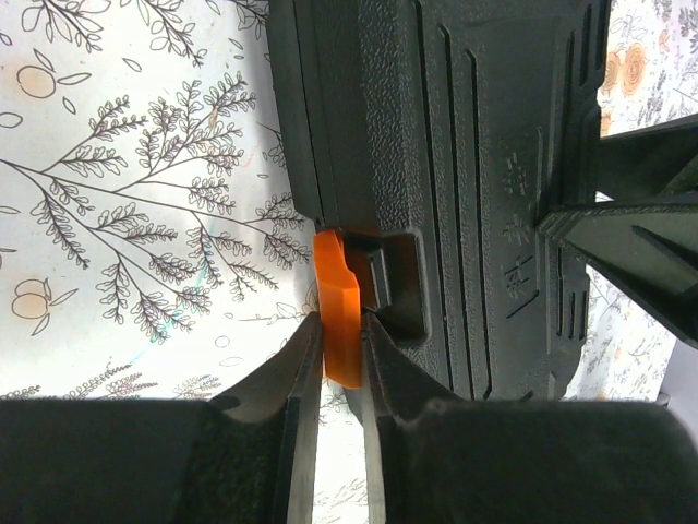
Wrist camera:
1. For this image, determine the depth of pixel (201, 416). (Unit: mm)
The depth is 35mm.
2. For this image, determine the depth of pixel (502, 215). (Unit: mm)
The depth is 168mm.
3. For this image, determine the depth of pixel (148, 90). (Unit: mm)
The depth is 141mm.
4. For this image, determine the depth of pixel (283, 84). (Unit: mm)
The depth is 149mm.
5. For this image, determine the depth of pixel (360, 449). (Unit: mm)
The depth is 252mm.
